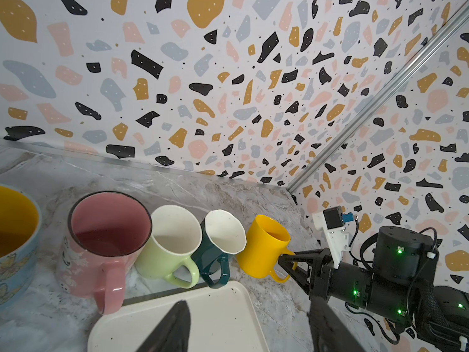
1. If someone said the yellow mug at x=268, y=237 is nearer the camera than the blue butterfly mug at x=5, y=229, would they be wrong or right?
wrong
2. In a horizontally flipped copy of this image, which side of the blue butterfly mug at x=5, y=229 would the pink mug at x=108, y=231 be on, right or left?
left
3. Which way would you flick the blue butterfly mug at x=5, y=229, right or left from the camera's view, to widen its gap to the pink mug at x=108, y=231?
left
